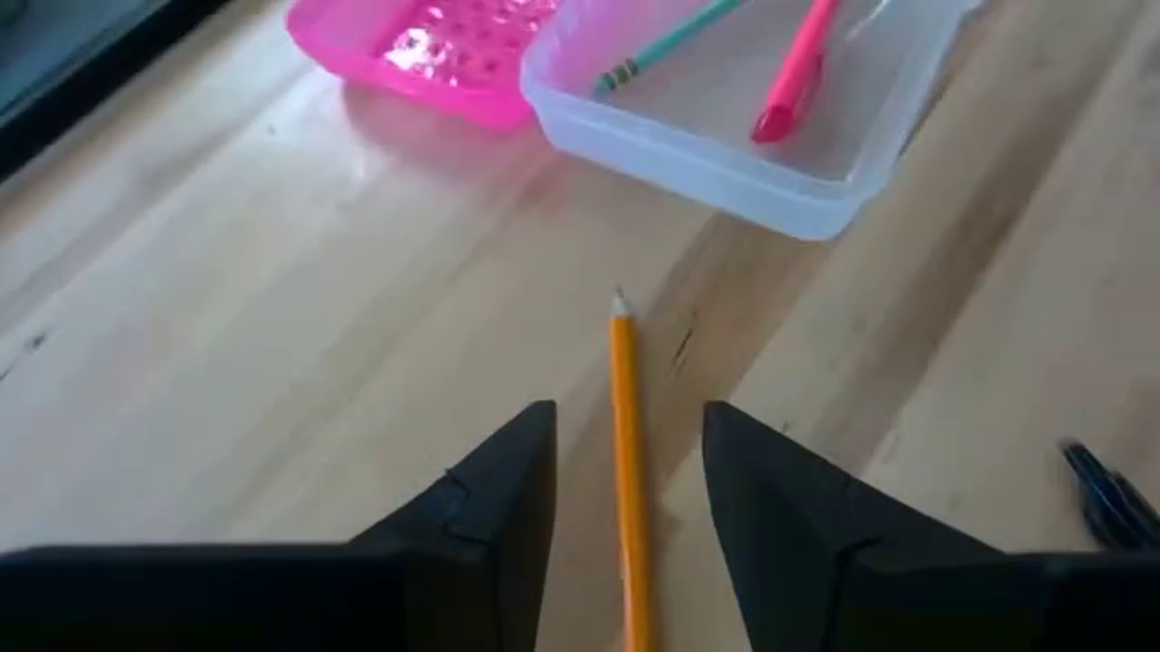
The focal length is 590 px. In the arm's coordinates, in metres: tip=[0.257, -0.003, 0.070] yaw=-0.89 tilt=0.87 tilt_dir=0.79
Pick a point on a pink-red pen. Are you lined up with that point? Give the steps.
Pink-red pen: at (796, 73)
Going straight down, the gripper lands at: (651, 521)
Gap right in the picture ≈ 0.069 m
Gap up in the picture ≈ 0.169 m
Picture right, in the arm's axes = (cos(yaw), sin(yaw)) = (cos(-0.89), sin(-0.89)) = (0.629, -0.777)
Picture up, in the arm's axes = (-sin(yaw), cos(yaw)) = (0.777, 0.629)
Move = gap right × picture right + gap up × picture up = 0.069 × (0.629, -0.777) + 0.169 × (0.777, 0.629) = (0.175, 0.053) m
Target = tip + move = (0.257, -0.003) + (0.175, 0.053) = (0.432, 0.050) m
Distance to move = √(0.175² + 0.053²) = 0.183 m
Lined up (within 0.02 m)? 0.183 ≥ 0.02, so no
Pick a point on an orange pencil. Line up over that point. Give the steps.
Orange pencil: at (628, 451)
Going straight down, the gripper lands at: (651, 521)
Gap right in the picture ≈ -0.006 m
Gap up in the picture ≈ 0.021 m
Picture right, in the arm's axes = (cos(yaw), sin(yaw)) = (cos(-0.89), sin(-0.89)) = (0.629, -0.777)
Picture up, in the arm's axes = (-sin(yaw), cos(yaw)) = (0.777, 0.629)
Move = gap right × picture right + gap up × picture up = -0.006 × (0.629, -0.777) + 0.021 × (0.777, 0.629) = (0.013, 0.018) m
Target = tip + move = (0.257, -0.003) + (0.013, 0.018) = (0.270, 0.015) m
Distance to move = √(0.013² + 0.018²) = 0.022 m
Lined up before the move (within 0.02 m)? 0.022 ≥ 0.02, so no
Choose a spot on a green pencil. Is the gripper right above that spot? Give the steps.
Green pencil: at (662, 42)
Going straight down, the gripper lands at: (651, 521)
Gap right in the picture ≈ 0.016 m
Gap up in the picture ≈ 0.203 m
Picture right, in the arm's axes = (cos(yaw), sin(yaw)) = (cos(-0.89), sin(-0.89)) = (0.629, -0.777)
Picture up, in the arm's axes = (-sin(yaw), cos(yaw)) = (0.777, 0.629)
Move = gap right × picture right + gap up × picture up = 0.016 × (0.629, -0.777) + 0.203 × (0.777, 0.629) = (0.168, 0.115) m
Target = tip + move = (0.257, -0.003) + (0.168, 0.115) = (0.425, 0.112) m
Distance to move = √(0.168² + 0.115²) = 0.204 m
Lined up (within 0.02 m)? 0.204 ≥ 0.02, so no
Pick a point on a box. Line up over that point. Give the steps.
Box: at (744, 109)
Going straight down, the gripper lands at: (651, 521)
Gap right in the picture ≈ 0.048 m
Gap up in the picture ≈ 0.164 m
Picture right, in the arm's axes = (cos(yaw), sin(yaw)) = (cos(-0.89), sin(-0.89)) = (0.629, -0.777)
Picture up, in the arm's axes = (-sin(yaw), cos(yaw)) = (0.777, 0.629)
Move = gap right × picture right + gap up × picture up = 0.048 × (0.629, -0.777) + 0.164 × (0.777, 0.629) = (0.158, 0.066) m
Target = tip + move = (0.257, -0.003) + (0.158, 0.066) = (0.415, 0.063) m
Distance to move = √(0.158² + 0.066²) = 0.171 m
Lined up before the move (within 0.02 m)? 0.171 ≥ 0.02, so no
